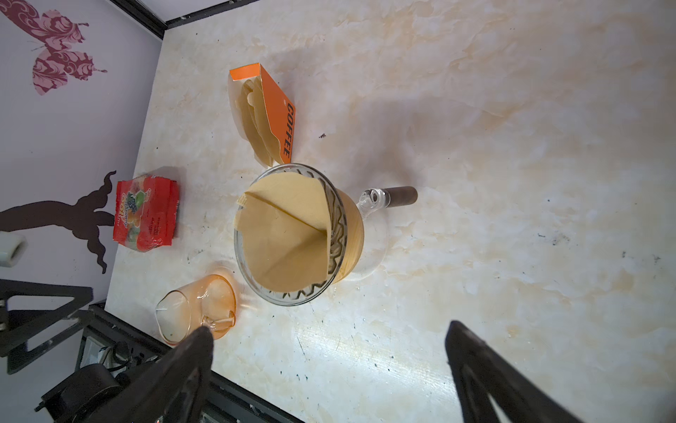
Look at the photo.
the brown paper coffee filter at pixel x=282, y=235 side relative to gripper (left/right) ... left
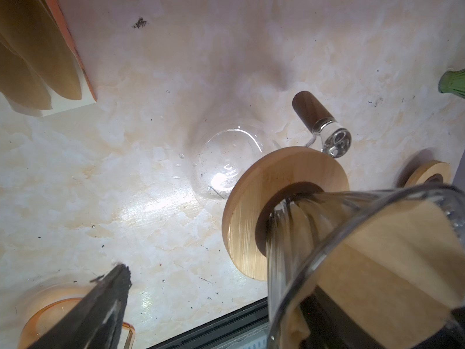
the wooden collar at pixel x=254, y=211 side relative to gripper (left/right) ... right
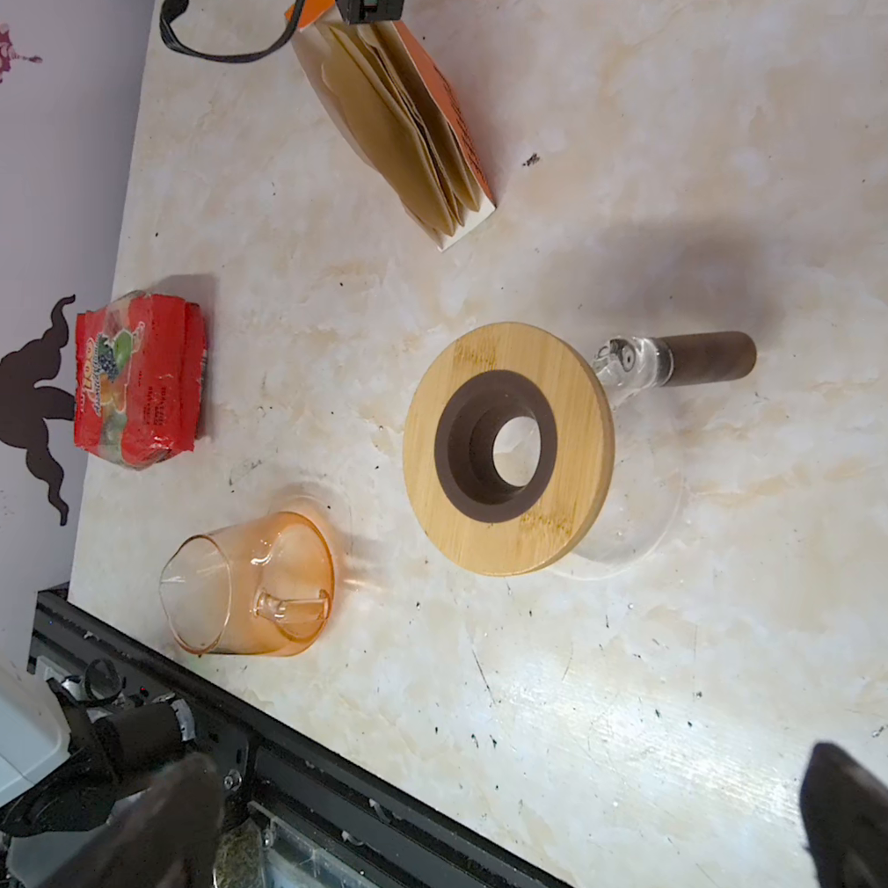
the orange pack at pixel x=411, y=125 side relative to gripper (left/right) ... left
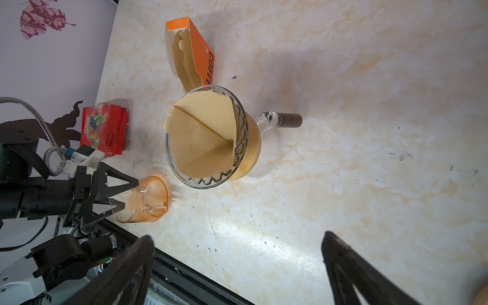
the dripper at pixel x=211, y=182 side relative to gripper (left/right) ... left
